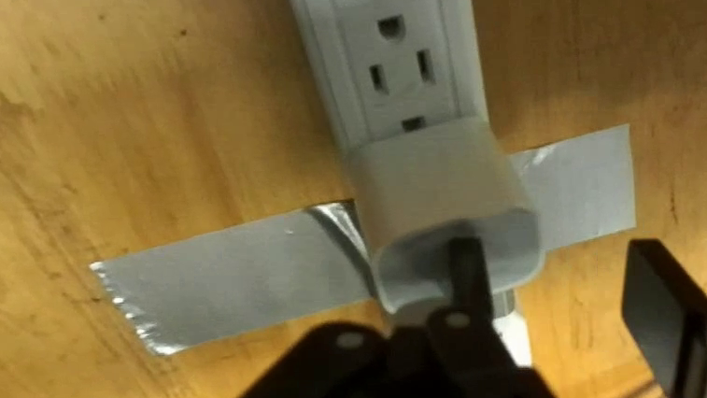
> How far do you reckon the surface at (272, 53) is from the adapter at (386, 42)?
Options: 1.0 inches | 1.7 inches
1.7 inches
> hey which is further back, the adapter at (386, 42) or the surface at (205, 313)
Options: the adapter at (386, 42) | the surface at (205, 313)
the surface at (205, 313)
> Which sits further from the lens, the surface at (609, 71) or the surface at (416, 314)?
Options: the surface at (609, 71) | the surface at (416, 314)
the surface at (609, 71)
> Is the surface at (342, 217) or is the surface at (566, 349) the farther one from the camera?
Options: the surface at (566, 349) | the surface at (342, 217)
the surface at (566, 349)
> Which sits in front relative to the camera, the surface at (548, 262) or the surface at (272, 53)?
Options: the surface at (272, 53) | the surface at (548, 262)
the surface at (272, 53)
